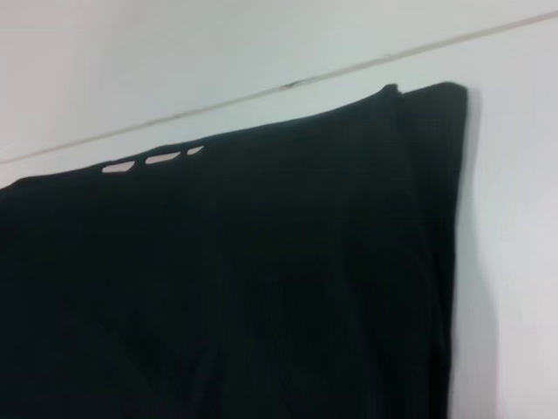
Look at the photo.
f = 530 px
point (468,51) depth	330 mm.
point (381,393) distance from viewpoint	230 mm.
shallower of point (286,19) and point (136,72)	Point (286,19).
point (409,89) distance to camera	336 mm.
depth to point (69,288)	377 mm.
